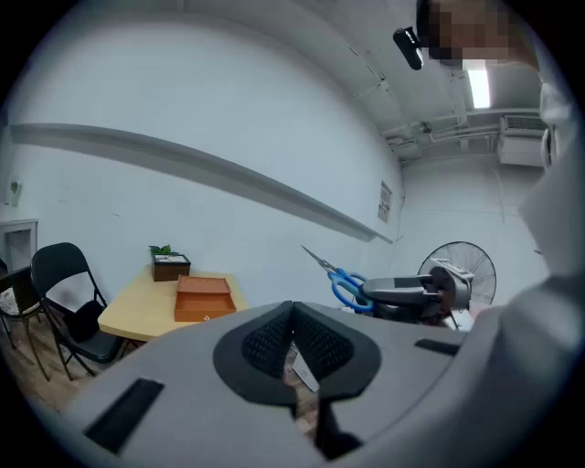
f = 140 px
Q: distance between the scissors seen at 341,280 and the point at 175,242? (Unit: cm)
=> 103.0
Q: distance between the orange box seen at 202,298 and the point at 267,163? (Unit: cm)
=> 89.1
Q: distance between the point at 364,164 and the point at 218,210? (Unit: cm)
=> 169.9
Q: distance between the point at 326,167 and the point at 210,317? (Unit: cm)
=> 134.1
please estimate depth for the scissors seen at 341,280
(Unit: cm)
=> 18.8
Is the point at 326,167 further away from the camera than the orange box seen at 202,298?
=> yes
